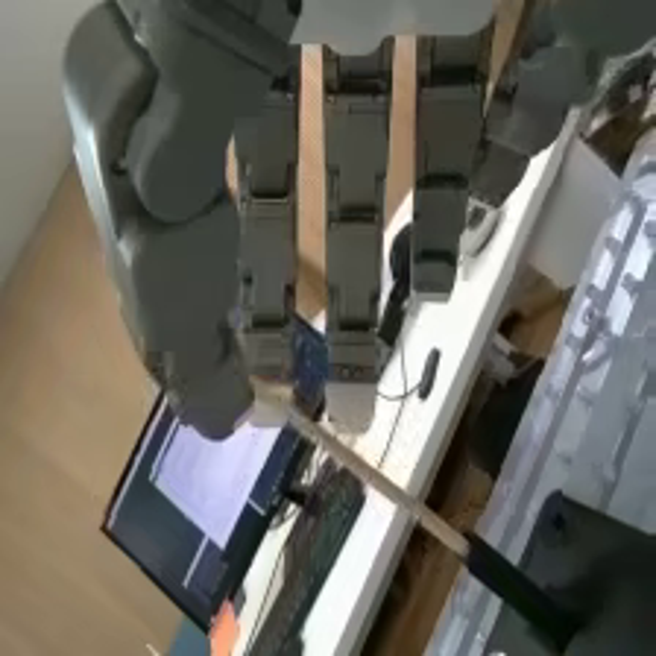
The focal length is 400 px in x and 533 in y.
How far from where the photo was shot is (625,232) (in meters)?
0.227

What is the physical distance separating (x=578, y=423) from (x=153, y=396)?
100.01 inches

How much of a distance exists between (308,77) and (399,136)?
639 mm

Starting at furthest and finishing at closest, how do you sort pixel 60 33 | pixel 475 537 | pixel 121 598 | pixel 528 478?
pixel 121 598
pixel 60 33
pixel 528 478
pixel 475 537

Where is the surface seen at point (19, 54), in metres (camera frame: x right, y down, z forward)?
(-1.381, -0.905, 1.762)

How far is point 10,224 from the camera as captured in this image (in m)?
2.217

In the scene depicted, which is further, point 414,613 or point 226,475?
point 414,613

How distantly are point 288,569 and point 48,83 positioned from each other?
86.67 inches

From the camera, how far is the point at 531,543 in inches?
6.90

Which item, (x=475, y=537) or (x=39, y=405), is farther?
(x=39, y=405)

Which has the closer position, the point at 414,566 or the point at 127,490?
the point at 127,490

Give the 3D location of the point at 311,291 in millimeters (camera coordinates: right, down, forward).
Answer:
(-129, -168, 2558)

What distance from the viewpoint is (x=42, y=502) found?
2326mm

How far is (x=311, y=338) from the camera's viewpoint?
853 millimetres

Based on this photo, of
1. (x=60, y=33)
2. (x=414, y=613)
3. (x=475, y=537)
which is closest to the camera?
(x=475, y=537)

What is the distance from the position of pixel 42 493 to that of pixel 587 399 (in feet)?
9.490

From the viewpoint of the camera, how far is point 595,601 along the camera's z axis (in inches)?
5.37

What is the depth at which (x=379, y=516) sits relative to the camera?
540 mm

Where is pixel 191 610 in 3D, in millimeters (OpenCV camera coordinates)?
(-299, 457, 849)

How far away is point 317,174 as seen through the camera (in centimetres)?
246.7

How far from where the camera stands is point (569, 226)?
1.873ft

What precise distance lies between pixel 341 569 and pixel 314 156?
217.0 cm

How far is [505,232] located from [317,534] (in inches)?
19.55
